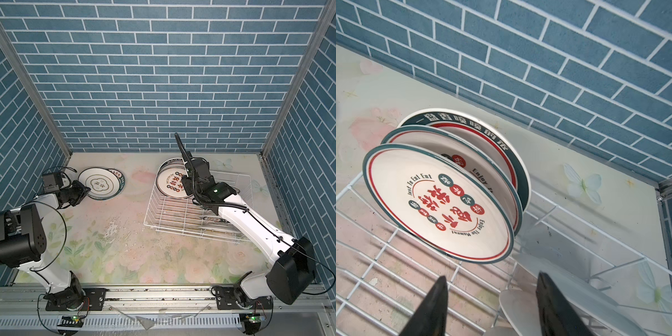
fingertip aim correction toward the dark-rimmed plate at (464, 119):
left: 0.025 metres, up: 0.047 metres
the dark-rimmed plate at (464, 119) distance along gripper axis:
0.146 metres
